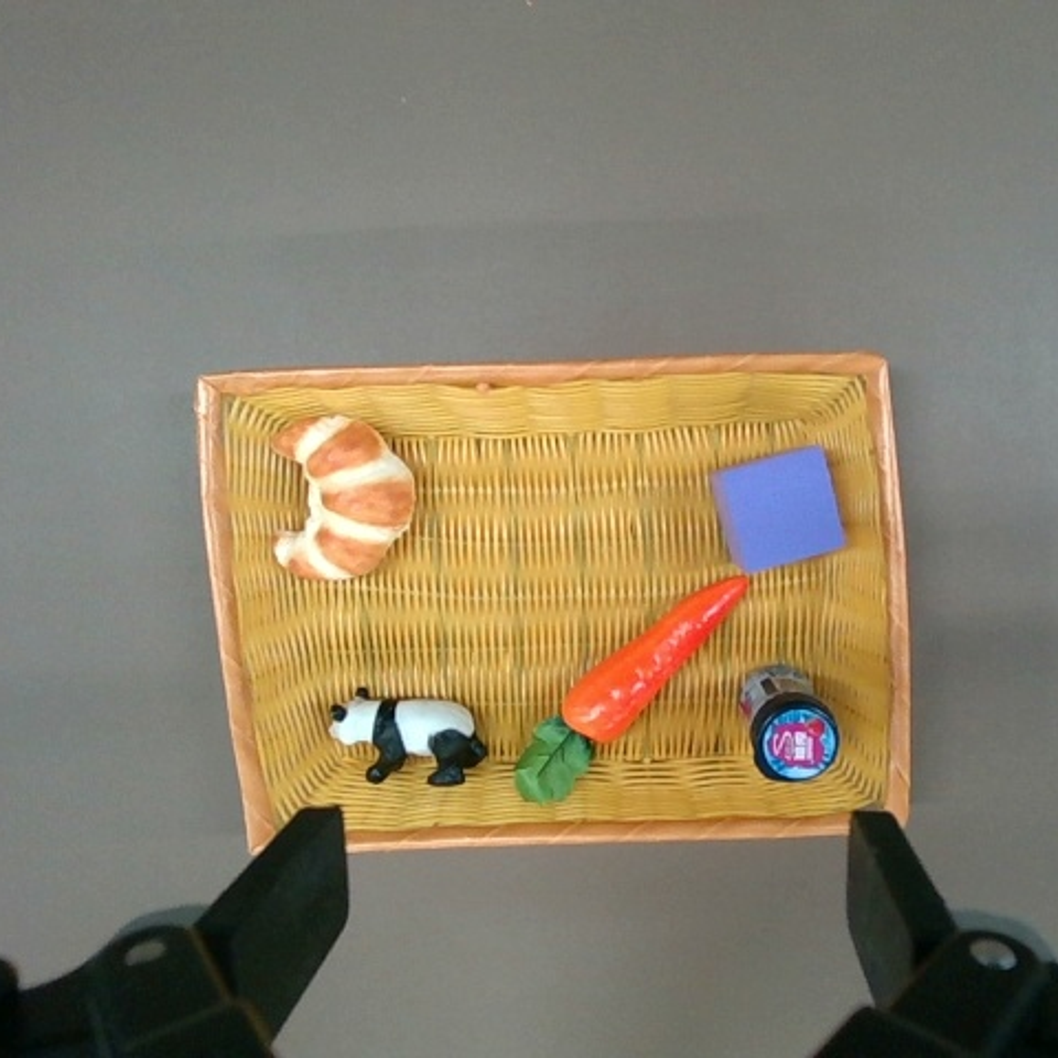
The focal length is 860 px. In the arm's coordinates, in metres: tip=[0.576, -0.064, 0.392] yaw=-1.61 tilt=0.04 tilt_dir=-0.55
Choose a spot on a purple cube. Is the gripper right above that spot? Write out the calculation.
Purple cube: at (779, 505)
Going straight down, the gripper lands at: (623, 604)
Gap right in the image ≈ 0.091 m
Gap up in the image ≈ 0.064 m
Image right, in the arm's axes = (cos(yaw), sin(yaw)) = (cos(-1.61), sin(-1.61)) = (-0.039, -0.999)
Image up, in the arm's axes = (-sin(yaw), cos(yaw)) = (0.999, -0.039)
Move = gap right × image right + gap up × image up = 0.091 × (-0.039, -0.999) + 0.064 × (0.999, -0.039) = (0.060, -0.093) m
New position = tip + move = (0.576, -0.064) + (0.060, -0.093) = (0.636, -0.157) m
Length of the move = √(0.060² + (-0.093)²) = 0.111 m
Lined up (within 0.02 m)? 0.111 ≥ 0.02, so no
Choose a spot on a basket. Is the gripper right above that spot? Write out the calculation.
Basket: at (563, 527)
Going straight down, the gripper lands at: (623, 604)
Gap right in the image ≈ -0.038 m
Gap up in the image ≈ 0.051 m
Image right, in the arm's axes = (cos(yaw), sin(yaw)) = (cos(-1.61), sin(-1.61)) = (-0.039, -0.999)
Image up, in the arm's axes = (-sin(yaw), cos(yaw)) = (0.999, -0.039)
Move = gap right × image right + gap up × image up = -0.038 × (-0.039, -0.999) + 0.051 × (0.999, -0.039) = (0.052, 0.036) m
New position = tip + move = (0.576, -0.064) + (0.052, 0.036) = (0.628, -0.028) m
Length of the move = √(0.052² + 0.036²) = 0.063 m
Lined up (within 0.02 m)? 0.063 ≥ 0.02, so no
